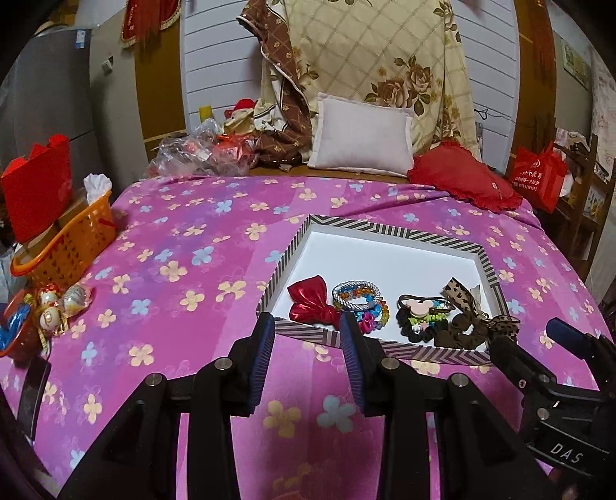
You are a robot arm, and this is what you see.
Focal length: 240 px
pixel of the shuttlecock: Shuttlecock not visible.
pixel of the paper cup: Not in the image.
